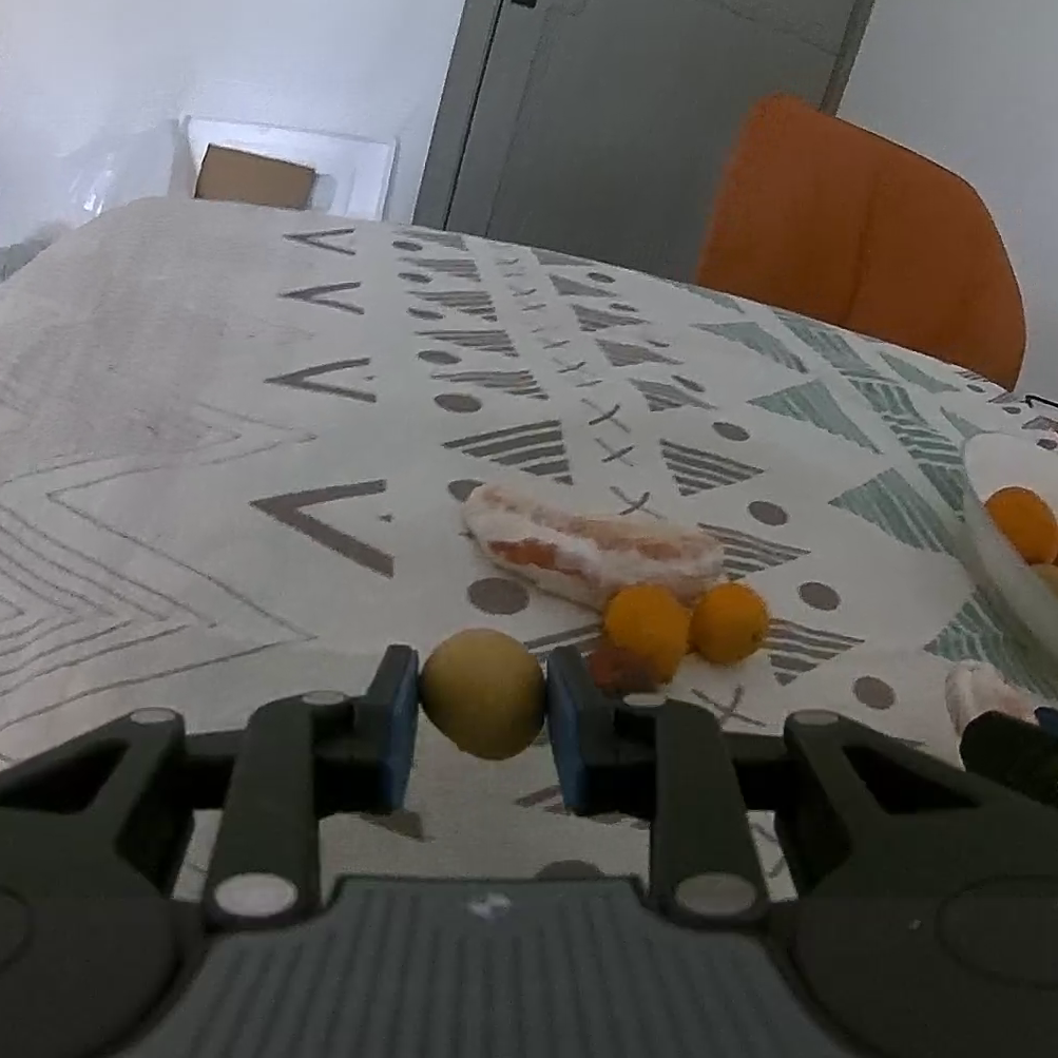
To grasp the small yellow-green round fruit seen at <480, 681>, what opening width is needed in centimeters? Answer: Approx. 2.4 cm
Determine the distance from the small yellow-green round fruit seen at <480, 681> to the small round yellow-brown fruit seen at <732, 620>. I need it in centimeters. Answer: Approx. 11.7 cm
